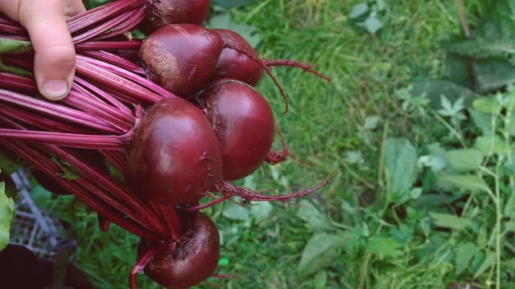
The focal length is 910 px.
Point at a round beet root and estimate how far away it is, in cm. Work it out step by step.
Pixel: (173, 154)
Opposite edges: (165, 202), (183, 99)
Size in pixels = sqrt((183 - 165)^2 + (202 - 99)^2) = 105 px
Actual size: about 7.8 cm
Depth = focal length * actual size / size in pixels = 910 * 7.8 / 105 = 67.6 cm
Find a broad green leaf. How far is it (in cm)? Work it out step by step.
Pixel: (400, 166)
Opposite edges: (398, 138), (401, 199)
Size in pixels = sqrt((401 - 398)^2 + (199 - 138)^2) = 61 px
Actual size: about 7.8 cm
Depth = focal length * actual size / size in pixels = 910 * 7.8 / 61 = 116.4 cm
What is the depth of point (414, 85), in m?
1.247
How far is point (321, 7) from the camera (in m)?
1.336
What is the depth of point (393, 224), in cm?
113.9
